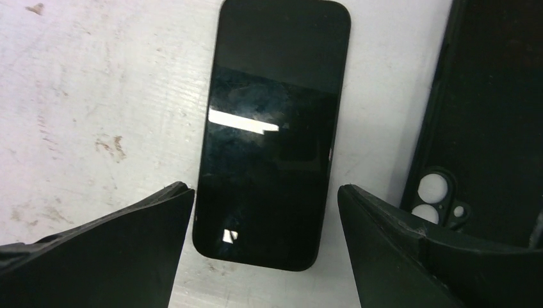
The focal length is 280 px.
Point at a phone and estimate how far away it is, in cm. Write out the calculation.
Position in the image: (283, 38)
Endpoints: (206, 121), (333, 139)
Apparent span = sqrt((333 - 206)^2 + (139 - 121)^2) = 128 px
True span ≈ 7.1 cm
Depth = focal length * true span / apparent span = 280 * 7.1 / 128 = 15.5 cm
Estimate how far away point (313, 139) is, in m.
0.15
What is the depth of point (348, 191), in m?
0.13
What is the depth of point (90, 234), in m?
0.08
